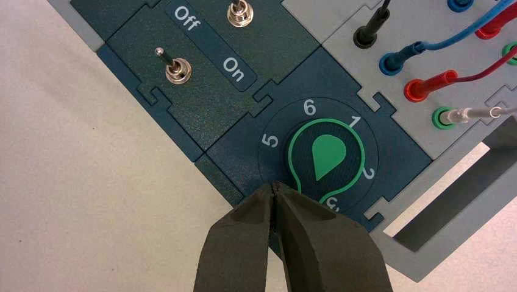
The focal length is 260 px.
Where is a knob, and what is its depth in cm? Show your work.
Position in the image: (327, 156)
Edges: (291, 175), (360, 138)
Apparent size = sqrt((360 - 291)**2 + (175 - 138)**2) = 78 px
Real size ~ 4.1 cm
Distance = focal length * real size / apparent size = 260 * 4.1 / 78 = 13.7 cm
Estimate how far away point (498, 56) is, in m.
0.16
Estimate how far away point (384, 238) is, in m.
0.16
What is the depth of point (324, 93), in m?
0.16
